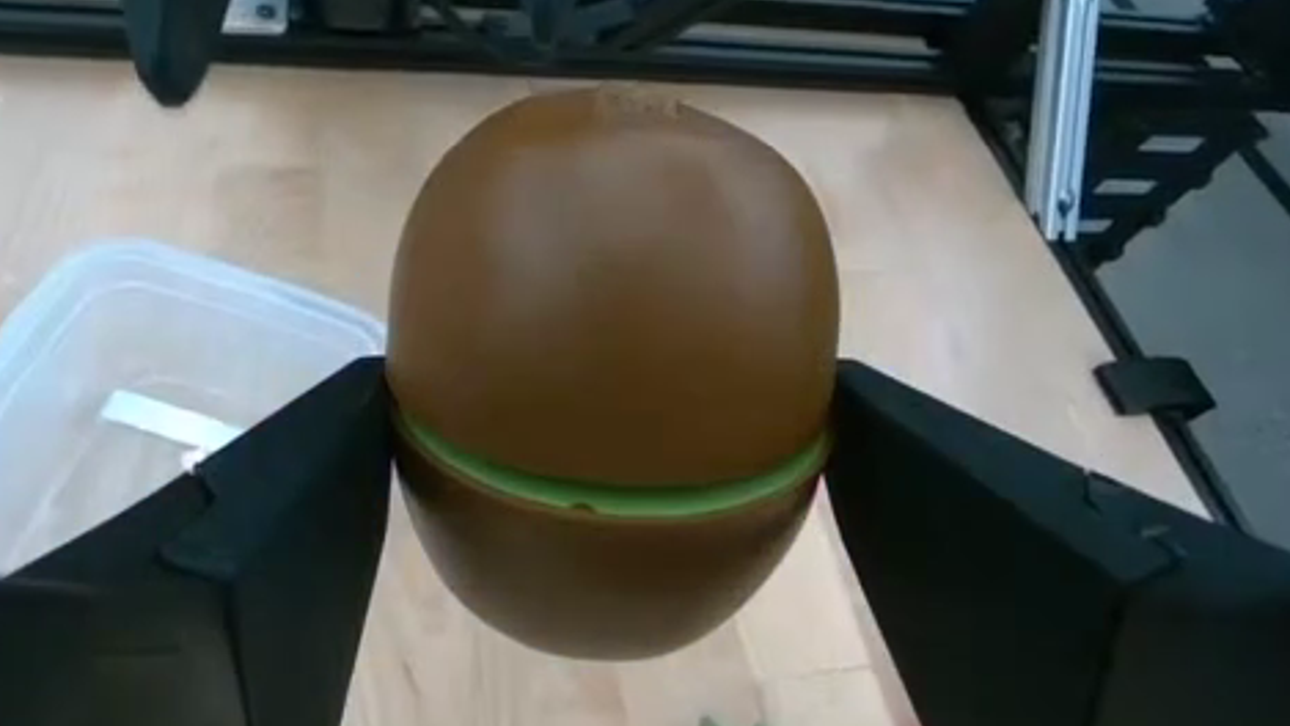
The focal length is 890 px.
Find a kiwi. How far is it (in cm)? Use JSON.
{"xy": [611, 356], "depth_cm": 8.1}
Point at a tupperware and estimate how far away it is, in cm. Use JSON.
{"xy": [64, 424], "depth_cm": 30.7}
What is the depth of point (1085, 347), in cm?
42.9
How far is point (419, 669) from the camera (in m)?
0.286
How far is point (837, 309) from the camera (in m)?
0.093
